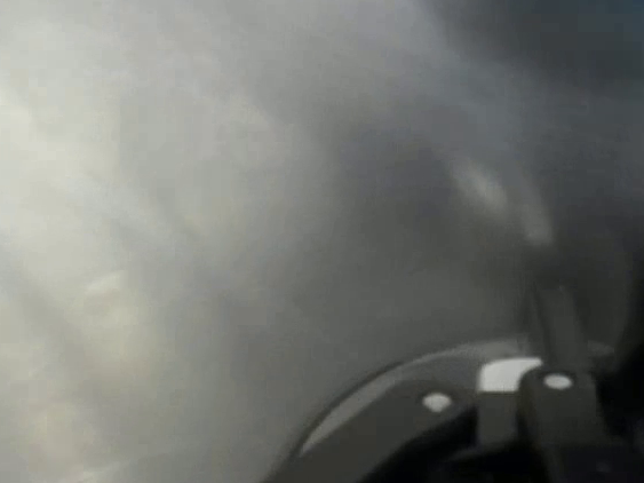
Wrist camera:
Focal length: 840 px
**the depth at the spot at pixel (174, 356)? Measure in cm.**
In this image, the depth of the spot at pixel (174, 356) is roughly 18.1 cm.

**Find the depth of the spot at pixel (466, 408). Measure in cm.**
The estimated depth of the spot at pixel (466, 408) from the camera is 11.8 cm.

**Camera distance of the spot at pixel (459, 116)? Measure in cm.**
Looking through the camera, the spot at pixel (459, 116) is about 15.2 cm away.

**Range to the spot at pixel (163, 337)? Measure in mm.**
Along the camera's viewing axis, the spot at pixel (163, 337) is 180 mm out.

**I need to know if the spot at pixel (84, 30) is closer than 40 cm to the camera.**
yes

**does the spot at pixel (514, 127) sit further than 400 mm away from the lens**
no

